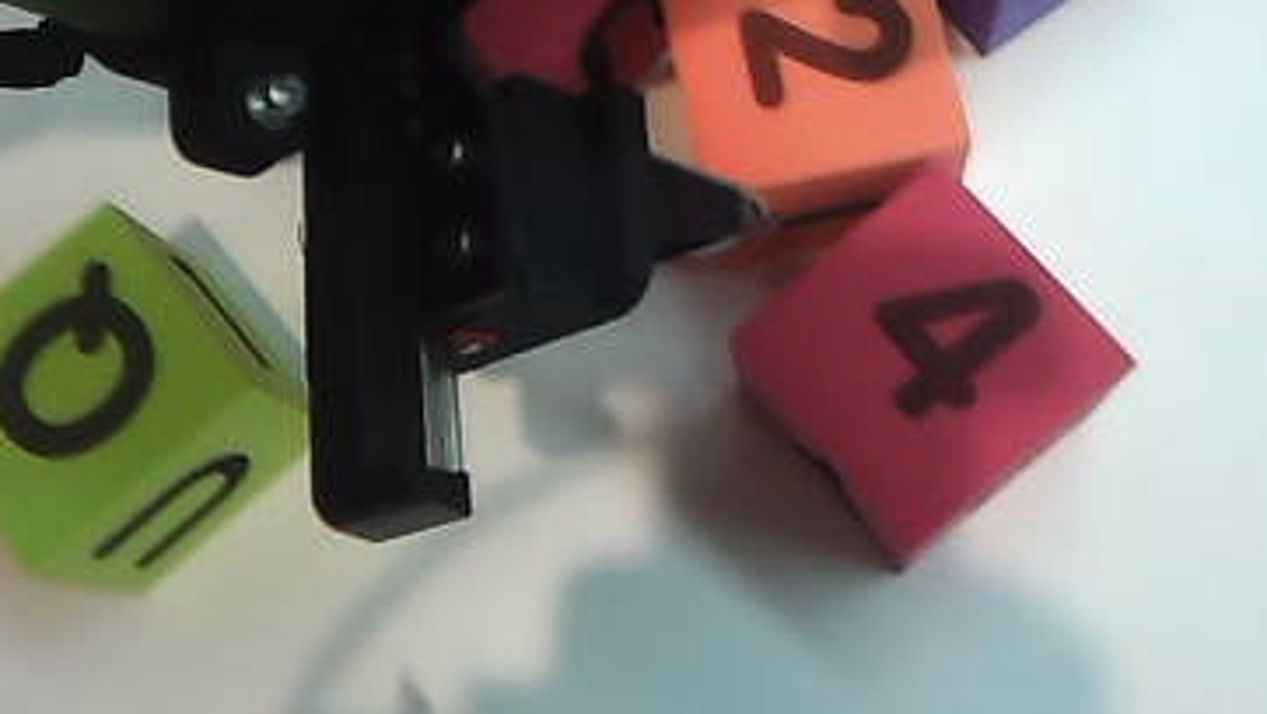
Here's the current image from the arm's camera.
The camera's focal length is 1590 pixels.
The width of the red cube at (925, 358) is 5cm.
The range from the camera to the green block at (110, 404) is 29cm.
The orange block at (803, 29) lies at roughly 30cm from the camera.
